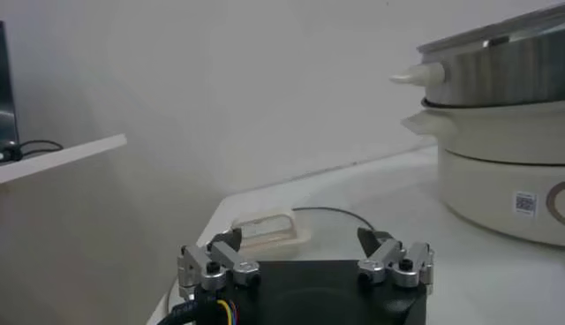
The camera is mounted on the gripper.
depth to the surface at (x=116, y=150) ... 70 centimeters
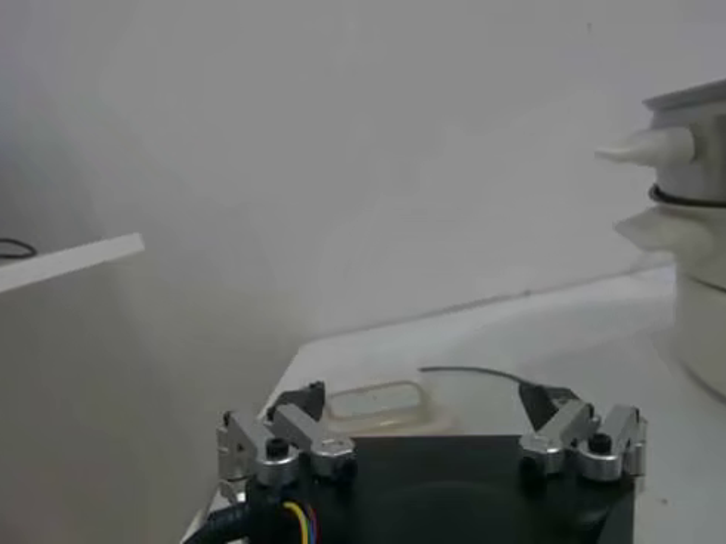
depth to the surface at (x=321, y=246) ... 69 centimeters
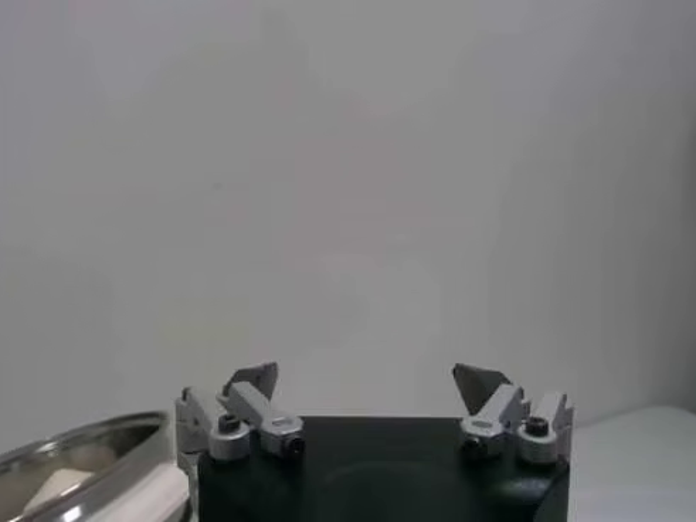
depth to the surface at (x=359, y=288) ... 64 centimeters
